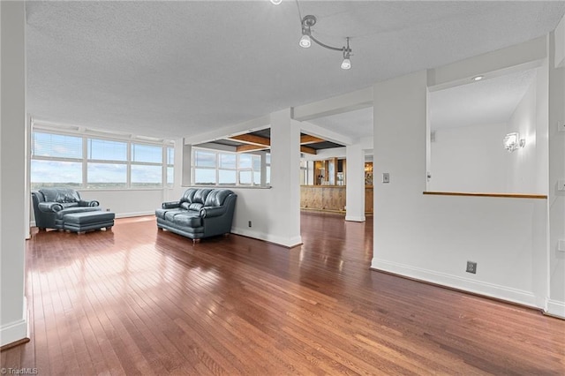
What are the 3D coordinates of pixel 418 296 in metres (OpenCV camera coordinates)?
(1.40, 1.12, 2.45)

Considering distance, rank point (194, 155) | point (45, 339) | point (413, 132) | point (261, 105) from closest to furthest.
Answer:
point (45, 339)
point (413, 132)
point (261, 105)
point (194, 155)

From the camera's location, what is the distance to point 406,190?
2.95 metres

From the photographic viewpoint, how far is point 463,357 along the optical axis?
1.57 metres

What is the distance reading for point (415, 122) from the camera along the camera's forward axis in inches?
113

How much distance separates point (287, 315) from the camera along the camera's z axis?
2066 mm

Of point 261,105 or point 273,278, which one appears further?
point 261,105

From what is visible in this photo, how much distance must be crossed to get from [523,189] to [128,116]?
280 inches

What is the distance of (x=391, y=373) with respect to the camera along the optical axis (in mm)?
1430

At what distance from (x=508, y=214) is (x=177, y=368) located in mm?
3155

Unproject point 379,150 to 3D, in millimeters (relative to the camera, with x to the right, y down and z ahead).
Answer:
(1308, -508, 3197)

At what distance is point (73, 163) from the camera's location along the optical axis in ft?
22.3

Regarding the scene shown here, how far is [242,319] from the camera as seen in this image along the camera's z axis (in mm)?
1993

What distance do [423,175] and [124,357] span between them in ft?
10.7

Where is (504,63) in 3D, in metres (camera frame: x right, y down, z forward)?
(2.23, -1.24, 2.37)

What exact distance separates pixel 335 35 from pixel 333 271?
8.81 ft

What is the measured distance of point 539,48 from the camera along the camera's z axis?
2.21 meters

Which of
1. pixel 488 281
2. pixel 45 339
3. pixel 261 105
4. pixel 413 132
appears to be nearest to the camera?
pixel 45 339

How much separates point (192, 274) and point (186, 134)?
4.81 meters

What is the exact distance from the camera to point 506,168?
4.96 m

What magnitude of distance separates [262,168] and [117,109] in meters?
6.82

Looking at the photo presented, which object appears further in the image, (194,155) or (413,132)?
(194,155)

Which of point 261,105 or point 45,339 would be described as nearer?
point 45,339
